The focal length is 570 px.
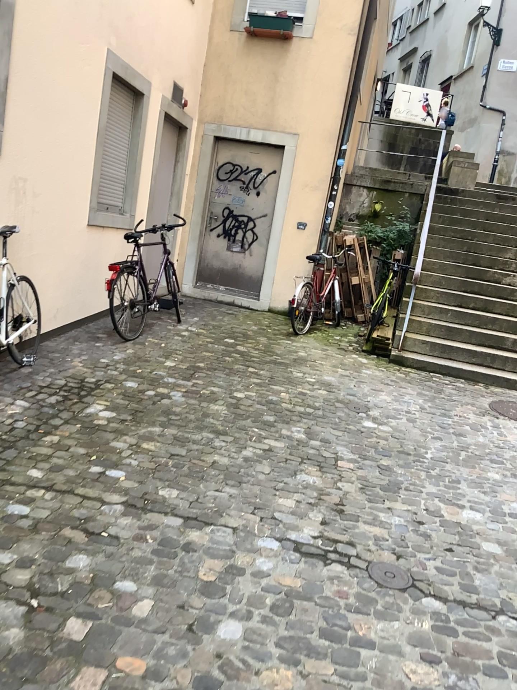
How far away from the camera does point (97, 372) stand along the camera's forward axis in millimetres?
4500

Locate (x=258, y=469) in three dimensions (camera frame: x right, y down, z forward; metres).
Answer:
(0.01, 0.76, 3.31)

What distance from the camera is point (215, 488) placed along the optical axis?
3.02 metres

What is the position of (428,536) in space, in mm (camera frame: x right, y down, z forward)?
(838, 977, 2820)

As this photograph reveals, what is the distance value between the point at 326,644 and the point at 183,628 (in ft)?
1.67

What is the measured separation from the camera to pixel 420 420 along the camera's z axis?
4.48m

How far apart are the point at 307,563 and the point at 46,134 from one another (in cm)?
362

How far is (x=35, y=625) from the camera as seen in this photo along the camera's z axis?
1967mm

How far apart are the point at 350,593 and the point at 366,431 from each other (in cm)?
188

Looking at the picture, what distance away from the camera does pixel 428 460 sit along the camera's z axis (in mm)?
3738

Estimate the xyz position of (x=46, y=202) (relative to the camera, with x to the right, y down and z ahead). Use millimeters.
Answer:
(-1675, -1069, 4539)

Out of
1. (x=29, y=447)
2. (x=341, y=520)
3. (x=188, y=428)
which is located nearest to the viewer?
(x=341, y=520)

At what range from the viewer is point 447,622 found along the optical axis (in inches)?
87.7

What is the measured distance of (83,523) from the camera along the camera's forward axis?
256 cm

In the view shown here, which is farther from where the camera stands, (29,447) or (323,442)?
(323,442)

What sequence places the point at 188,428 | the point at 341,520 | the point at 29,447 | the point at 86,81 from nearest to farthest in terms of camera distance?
the point at 341,520 < the point at 29,447 < the point at 188,428 < the point at 86,81

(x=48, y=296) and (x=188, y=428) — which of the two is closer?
(x=188, y=428)

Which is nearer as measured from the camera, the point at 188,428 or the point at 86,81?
the point at 188,428

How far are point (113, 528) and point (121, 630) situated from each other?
0.61 m

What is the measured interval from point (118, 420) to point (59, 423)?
37cm

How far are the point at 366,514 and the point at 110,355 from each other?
9.17 ft

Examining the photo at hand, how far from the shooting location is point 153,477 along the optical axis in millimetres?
3043

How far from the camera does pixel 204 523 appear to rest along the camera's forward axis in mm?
2672
